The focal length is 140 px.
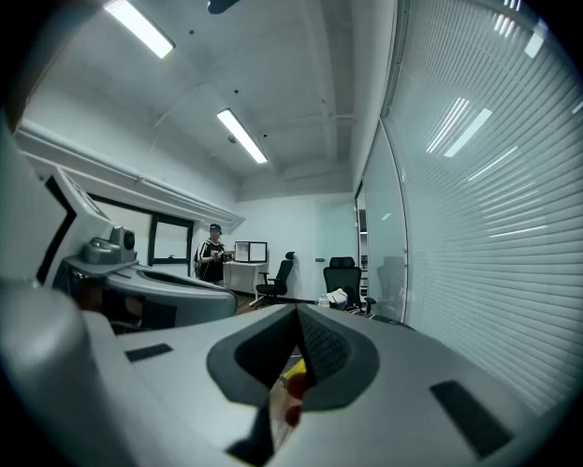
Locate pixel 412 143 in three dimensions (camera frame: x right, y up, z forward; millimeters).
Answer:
(733, 553, 612)

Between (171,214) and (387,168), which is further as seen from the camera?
(171,214)

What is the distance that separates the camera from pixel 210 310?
9.2cm

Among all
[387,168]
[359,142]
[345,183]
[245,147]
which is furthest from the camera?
[345,183]

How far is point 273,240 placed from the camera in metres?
3.287

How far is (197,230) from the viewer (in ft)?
9.568

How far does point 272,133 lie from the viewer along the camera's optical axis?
2.543m

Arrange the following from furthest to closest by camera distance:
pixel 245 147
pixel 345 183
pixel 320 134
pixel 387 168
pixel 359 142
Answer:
pixel 345 183 → pixel 320 134 → pixel 245 147 → pixel 359 142 → pixel 387 168

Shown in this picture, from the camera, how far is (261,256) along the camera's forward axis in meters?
3.104

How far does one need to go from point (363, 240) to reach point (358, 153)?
65.29 inches

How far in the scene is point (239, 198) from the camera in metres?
3.863

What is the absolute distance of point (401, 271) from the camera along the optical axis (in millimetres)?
842

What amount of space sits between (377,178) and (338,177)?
75.25 inches

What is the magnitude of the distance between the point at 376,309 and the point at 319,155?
3.379 meters

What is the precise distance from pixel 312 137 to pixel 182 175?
279.1 cm

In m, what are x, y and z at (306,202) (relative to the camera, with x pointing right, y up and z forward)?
(0.344, 0.713, 3.194)

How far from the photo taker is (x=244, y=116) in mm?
1974

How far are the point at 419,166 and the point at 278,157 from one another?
128.35 inches

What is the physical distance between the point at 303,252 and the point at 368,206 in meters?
1.662

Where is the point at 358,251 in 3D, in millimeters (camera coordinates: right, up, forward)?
(1359, -358, 2670)

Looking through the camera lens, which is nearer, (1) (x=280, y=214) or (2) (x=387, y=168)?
(2) (x=387, y=168)

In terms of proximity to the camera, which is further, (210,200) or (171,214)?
(210,200)

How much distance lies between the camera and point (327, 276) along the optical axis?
6.043ft
